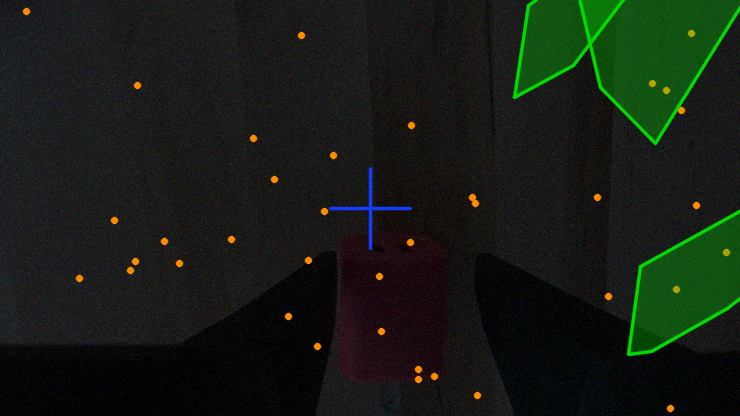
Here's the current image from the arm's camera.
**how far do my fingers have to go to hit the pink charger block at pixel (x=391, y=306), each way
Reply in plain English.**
Relative to the jaws and in their own frame, the pink charger block at pixel (x=391, y=306) is 0.5 cm left, 0.7 cm down and 0.5 cm back.

